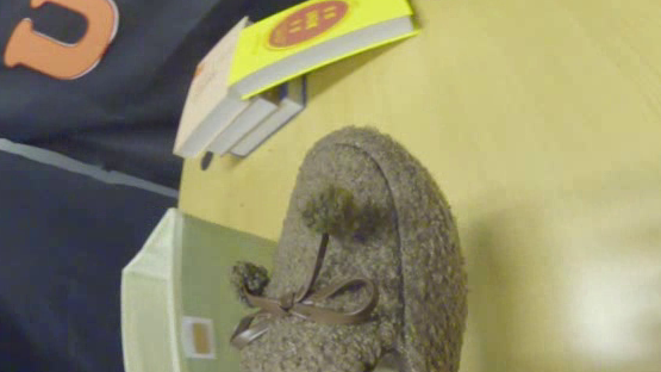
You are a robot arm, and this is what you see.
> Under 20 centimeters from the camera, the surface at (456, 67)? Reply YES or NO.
NO
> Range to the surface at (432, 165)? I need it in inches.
15.1 inches
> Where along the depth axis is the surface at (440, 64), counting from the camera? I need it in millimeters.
423 millimeters
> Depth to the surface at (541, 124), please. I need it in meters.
0.311 meters
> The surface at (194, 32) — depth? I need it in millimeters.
702 millimeters
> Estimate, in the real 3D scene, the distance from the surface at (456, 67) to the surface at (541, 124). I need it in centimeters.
13.7 centimeters
